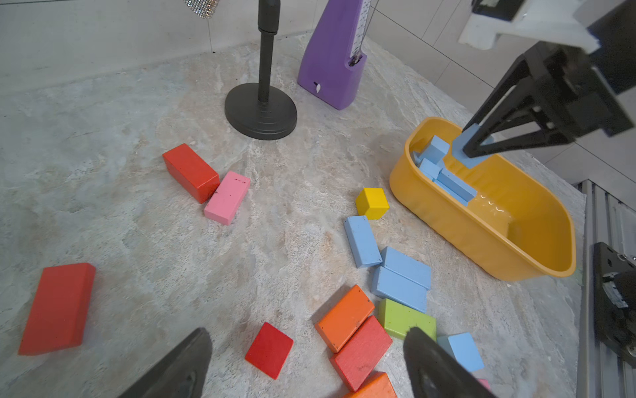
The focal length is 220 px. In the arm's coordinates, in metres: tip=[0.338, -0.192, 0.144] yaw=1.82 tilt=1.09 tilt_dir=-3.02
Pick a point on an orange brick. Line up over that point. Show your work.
Orange brick: pixel (341, 322)
Where the gripper would land: (281, 350)
Offset right in the picture ~ 0.057 m
Offset up in the picture ~ 0.023 m
Picture right, in the arm's axes = (cos(yaw), sin(yaw)) = (cos(1.82), sin(1.82)) = (-0.247, 0.969)
Picture up, in the arm's axes = (-sin(yaw), cos(yaw)) = (-0.969, -0.247)
Move = offset right * picture right + offset up * picture up = 0.057 * (-0.247, 0.969) + 0.023 * (-0.969, -0.247) = (-0.036, 0.050) m
New position = tip + move = (0.338, -0.192) + (-0.036, 0.050) = (0.302, -0.142) m
Distance to move = sqrt((-0.036)**2 + 0.050**2) = 0.062 m
Lined up already (within 0.02 m)? 0.062 >= 0.02, so no
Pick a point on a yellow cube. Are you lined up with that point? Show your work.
Yellow cube: pixel (372, 203)
Where the gripper would land: (281, 350)
Offset right in the picture ~ 0.102 m
Offset up in the picture ~ 0.146 m
Picture right, in the arm's axes = (cos(yaw), sin(yaw)) = (cos(1.82), sin(1.82)) = (-0.247, 0.969)
Picture up, in the arm's axes = (-sin(yaw), cos(yaw)) = (-0.969, -0.247)
Move = offset right * picture right + offset up * picture up = 0.102 * (-0.247, 0.969) + 0.146 * (-0.969, -0.247) = (-0.167, 0.063) m
New position = tip + move = (0.338, -0.192) + (-0.167, 0.063) = (0.171, -0.129) m
Distance to move = sqrt((-0.167)**2 + 0.063**2) = 0.178 m
Lined up (within 0.02 m)? 0.178 >= 0.02, so no
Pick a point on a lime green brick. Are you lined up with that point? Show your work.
Lime green brick: pixel (398, 318)
Where the gripper would land: (281, 350)
Offset right in the picture ~ 0.120 m
Offset up in the picture ~ 0.028 m
Picture right, in the arm's axes = (cos(yaw), sin(yaw)) = (cos(1.82), sin(1.82)) = (-0.247, 0.969)
Picture up, in the arm's axes = (-sin(yaw), cos(yaw)) = (-0.969, -0.247)
Move = offset right * picture right + offset up * picture up = 0.120 * (-0.247, 0.969) + 0.028 * (-0.969, -0.247) = (-0.057, 0.109) m
New position = tip + move = (0.338, -0.192) + (-0.057, 0.109) = (0.281, -0.083) m
Distance to move = sqrt((-0.057)**2 + 0.109**2) = 0.123 m
Lined up (within 0.02 m)? 0.123 >= 0.02, so no
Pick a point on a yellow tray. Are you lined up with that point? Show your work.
Yellow tray: pixel (513, 230)
Where the gripper would land: (281, 350)
Offset right in the picture ~ 0.358 m
Offset up in the picture ~ 0.157 m
Picture right, in the arm's axes = (cos(yaw), sin(yaw)) = (cos(1.82), sin(1.82)) = (-0.247, 0.969)
Picture up, in the arm's axes = (-sin(yaw), cos(yaw)) = (-0.969, -0.247)
Move = offset right * picture right + offset up * picture up = 0.358 * (-0.247, 0.969) + 0.157 * (-0.969, -0.247) = (-0.241, 0.308) m
New position = tip + move = (0.338, -0.192) + (-0.241, 0.308) = (0.097, 0.116) m
Distance to move = sqrt((-0.241)**2 + 0.308**2) = 0.391 m
Lined up (within 0.02 m)? 0.391 >= 0.02, so no
